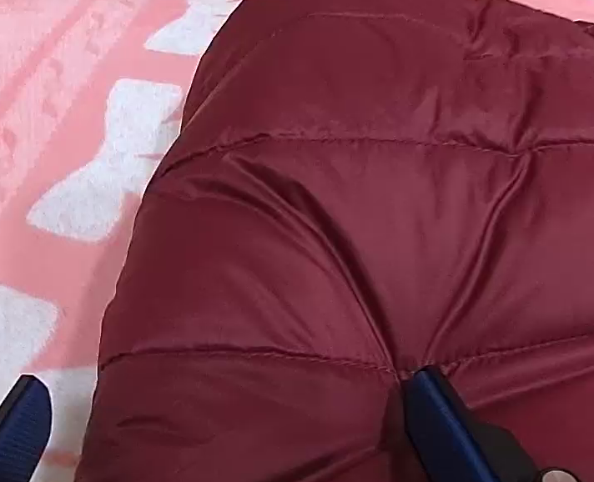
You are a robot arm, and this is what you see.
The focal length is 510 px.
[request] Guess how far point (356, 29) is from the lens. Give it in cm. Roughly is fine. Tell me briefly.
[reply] Estimated at 16 cm.
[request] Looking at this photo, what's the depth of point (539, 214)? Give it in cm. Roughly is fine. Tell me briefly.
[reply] Roughly 12 cm from the viewpoint.
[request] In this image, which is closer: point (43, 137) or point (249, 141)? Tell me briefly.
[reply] Looks like point (249, 141).
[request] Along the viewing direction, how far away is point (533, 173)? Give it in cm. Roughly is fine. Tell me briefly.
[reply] 13 cm from the camera.
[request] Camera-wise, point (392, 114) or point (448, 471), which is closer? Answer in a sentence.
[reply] The closer one is point (448, 471).
